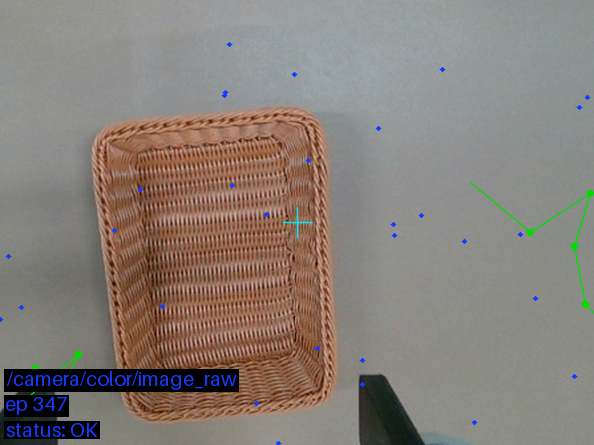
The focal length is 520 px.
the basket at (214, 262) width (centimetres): 24
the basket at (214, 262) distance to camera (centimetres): 61
